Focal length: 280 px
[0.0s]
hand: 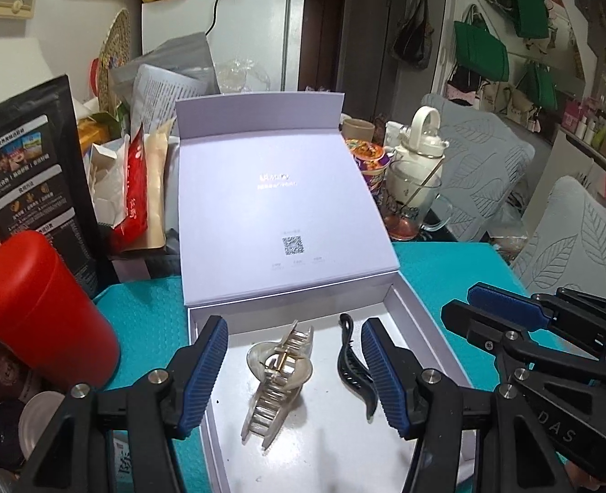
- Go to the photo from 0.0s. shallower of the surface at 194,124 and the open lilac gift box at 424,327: The open lilac gift box at 424,327
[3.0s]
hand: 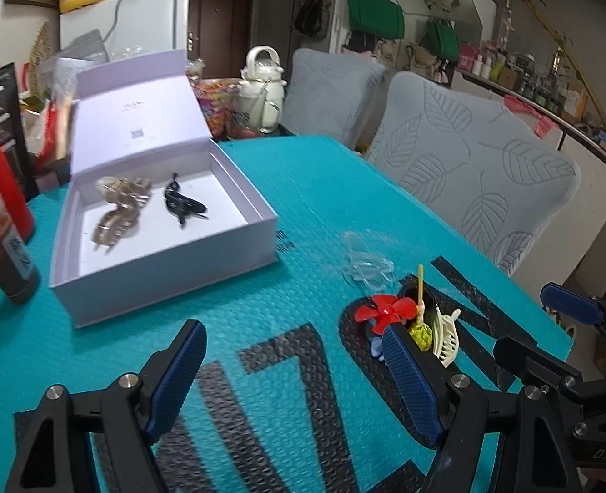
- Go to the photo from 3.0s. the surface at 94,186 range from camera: 314 mm
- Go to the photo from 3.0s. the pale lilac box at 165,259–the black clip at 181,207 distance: 119 mm
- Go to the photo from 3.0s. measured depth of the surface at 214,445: 152 mm
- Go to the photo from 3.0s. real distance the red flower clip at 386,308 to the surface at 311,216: 169 mm
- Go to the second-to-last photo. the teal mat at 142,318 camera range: 272 mm
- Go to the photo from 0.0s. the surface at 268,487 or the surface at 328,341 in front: The surface at 268,487
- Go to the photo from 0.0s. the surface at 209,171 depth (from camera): 303 mm
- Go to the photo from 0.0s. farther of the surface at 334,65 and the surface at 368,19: The surface at 334,65
